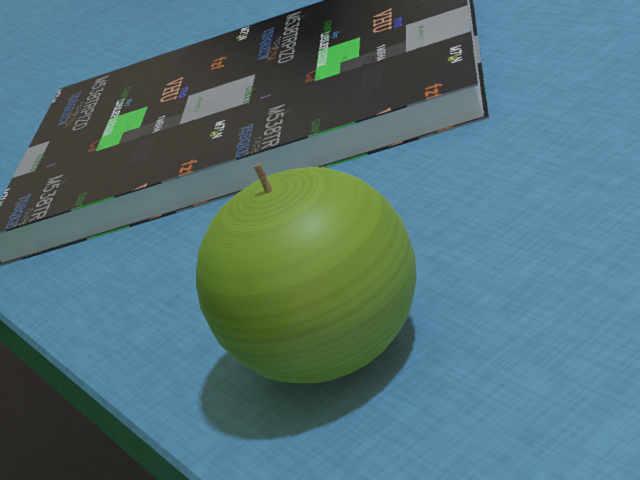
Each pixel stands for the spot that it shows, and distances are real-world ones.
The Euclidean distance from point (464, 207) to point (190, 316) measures 11cm.
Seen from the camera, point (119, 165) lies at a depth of 61cm.
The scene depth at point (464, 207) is 50cm.
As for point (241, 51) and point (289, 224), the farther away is point (241, 51).
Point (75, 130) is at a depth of 67cm.
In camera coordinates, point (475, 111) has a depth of 55cm.
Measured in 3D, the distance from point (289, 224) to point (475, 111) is 18cm.
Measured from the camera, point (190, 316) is 50cm away.
